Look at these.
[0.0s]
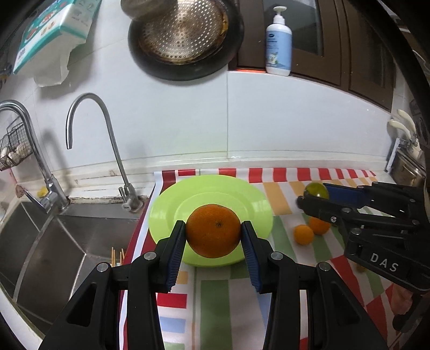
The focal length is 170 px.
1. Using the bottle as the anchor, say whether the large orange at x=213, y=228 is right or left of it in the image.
left
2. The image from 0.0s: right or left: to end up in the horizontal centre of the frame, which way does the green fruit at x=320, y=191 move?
left
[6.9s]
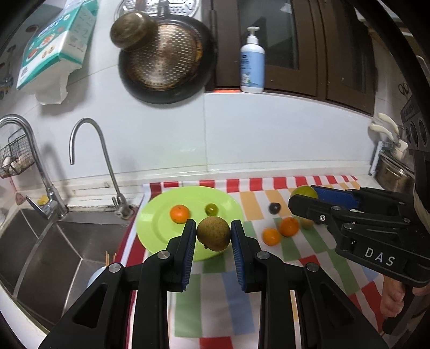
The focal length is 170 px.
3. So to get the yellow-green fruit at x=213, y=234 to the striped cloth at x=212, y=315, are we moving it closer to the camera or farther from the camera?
farther
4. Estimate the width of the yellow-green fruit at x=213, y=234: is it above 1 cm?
yes
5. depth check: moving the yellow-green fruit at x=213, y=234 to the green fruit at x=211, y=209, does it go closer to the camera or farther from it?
farther
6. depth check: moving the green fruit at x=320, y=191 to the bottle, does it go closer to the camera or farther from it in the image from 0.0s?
farther
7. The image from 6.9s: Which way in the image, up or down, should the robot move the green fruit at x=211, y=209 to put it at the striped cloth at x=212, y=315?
down
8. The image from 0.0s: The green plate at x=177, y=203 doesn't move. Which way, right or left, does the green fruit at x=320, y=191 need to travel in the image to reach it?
left
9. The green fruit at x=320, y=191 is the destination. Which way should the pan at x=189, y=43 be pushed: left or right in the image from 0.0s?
right
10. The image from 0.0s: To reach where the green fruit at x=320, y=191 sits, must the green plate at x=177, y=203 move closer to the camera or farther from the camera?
closer
